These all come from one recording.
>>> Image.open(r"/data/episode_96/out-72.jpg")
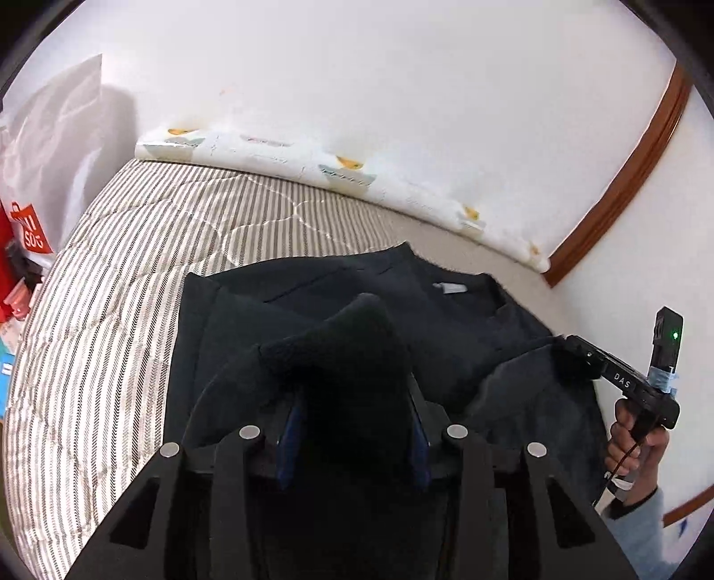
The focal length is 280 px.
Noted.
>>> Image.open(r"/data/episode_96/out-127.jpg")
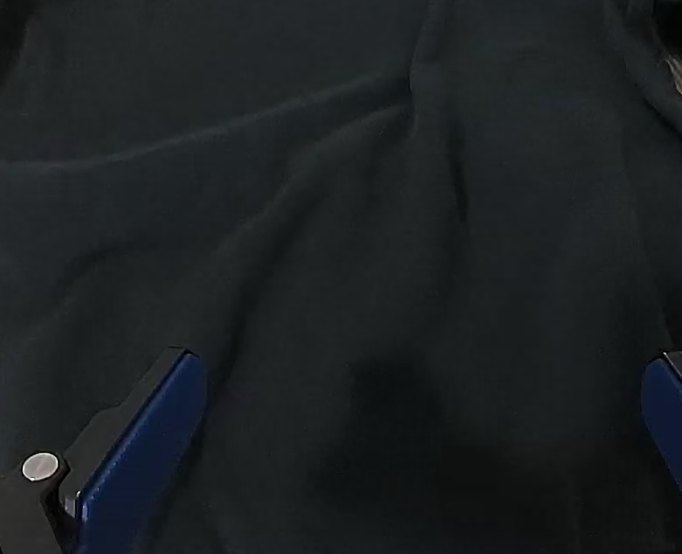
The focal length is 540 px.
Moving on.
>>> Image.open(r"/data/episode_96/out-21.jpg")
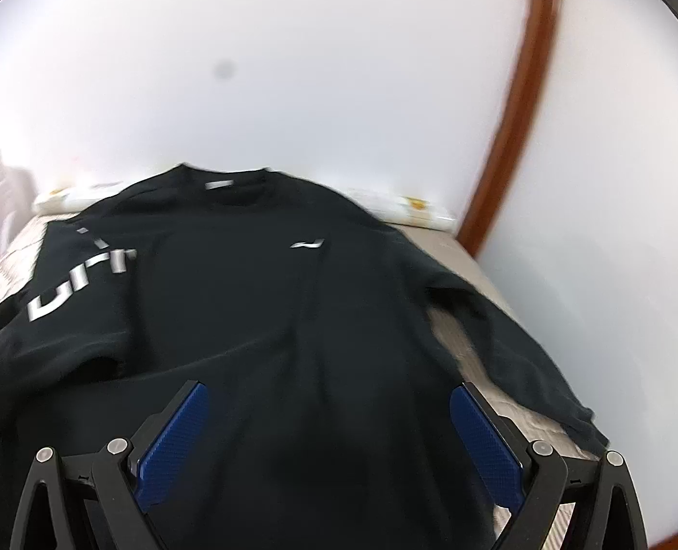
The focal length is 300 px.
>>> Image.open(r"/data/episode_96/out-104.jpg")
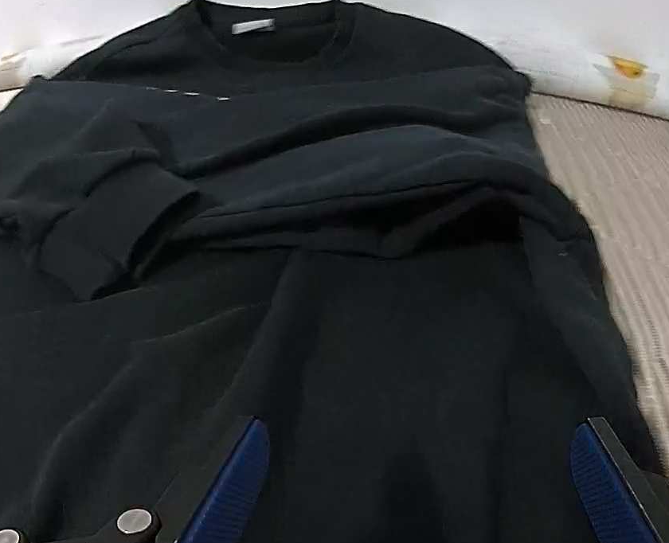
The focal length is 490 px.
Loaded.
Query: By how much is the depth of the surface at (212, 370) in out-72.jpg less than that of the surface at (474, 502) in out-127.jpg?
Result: 0.029 m.
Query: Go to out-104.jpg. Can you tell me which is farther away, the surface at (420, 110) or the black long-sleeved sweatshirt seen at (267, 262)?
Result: The surface at (420, 110).
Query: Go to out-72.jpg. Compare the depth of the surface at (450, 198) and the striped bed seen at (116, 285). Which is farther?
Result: The surface at (450, 198).
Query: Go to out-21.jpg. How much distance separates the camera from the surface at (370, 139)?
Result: Approximately 0.560 m.
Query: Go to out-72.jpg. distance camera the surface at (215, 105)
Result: Approximately 0.259 m.
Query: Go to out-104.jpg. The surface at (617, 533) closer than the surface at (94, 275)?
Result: Yes.
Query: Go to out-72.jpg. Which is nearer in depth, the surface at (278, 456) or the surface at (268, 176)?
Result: The surface at (278, 456).
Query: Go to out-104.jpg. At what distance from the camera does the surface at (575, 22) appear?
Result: Approximately 0.453 m.
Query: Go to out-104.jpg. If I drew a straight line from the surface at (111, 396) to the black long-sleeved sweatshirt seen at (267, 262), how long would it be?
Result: Approximately 0.104 m.
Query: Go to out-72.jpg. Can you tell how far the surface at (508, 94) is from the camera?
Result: Approximately 0.273 m.
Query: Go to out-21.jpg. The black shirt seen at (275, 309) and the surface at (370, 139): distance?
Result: Approximately 0.409 m.
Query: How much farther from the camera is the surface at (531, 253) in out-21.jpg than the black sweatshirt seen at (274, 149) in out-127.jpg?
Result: 0.307 m.
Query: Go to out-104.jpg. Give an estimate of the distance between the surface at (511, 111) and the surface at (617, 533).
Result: Approximately 0.341 m.
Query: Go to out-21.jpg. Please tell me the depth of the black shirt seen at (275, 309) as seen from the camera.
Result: Approximately 0.328 m.
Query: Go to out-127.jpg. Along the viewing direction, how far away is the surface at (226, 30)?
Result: Approximately 0.326 m.
